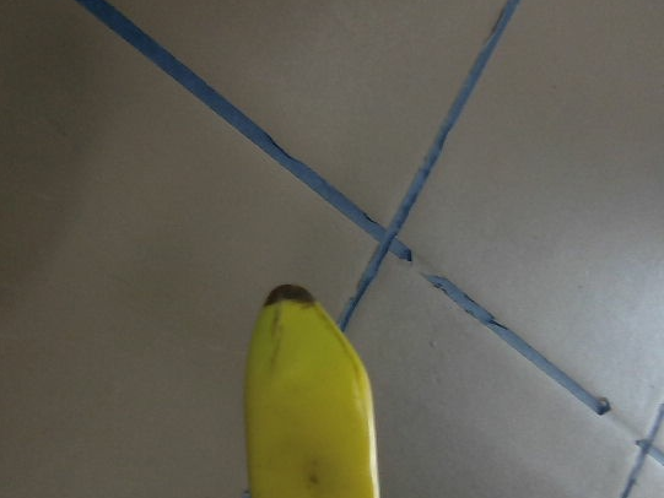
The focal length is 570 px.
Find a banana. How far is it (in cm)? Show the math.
Location: (308, 395)
Endpoints: (245, 425), (374, 417)
Apparent span = sqrt((374 - 245)^2 + (425 - 417)^2) = 129 px
Actual span: about 3.1 cm
Distance from the camera = focal length * actual span / apparent span = 570 * 3.1 / 129 = 13.7 cm
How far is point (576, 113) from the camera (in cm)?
46.5
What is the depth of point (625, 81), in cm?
48.9
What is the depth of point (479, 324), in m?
0.443
